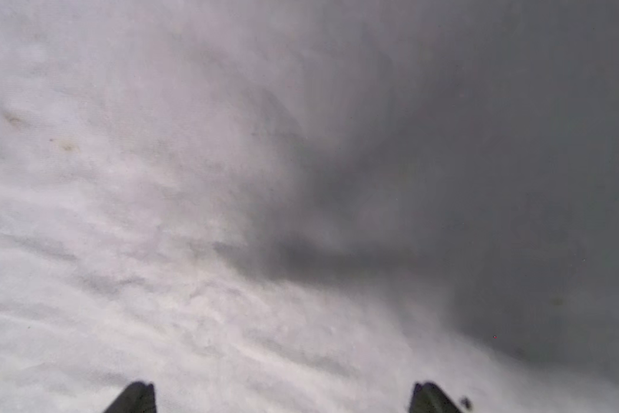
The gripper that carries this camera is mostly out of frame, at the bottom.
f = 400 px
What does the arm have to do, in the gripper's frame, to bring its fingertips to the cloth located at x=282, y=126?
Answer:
right 0.1 cm / up 4.8 cm / forward 4.8 cm
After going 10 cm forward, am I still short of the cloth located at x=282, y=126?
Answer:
nope
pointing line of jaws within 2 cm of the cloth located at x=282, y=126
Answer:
nope
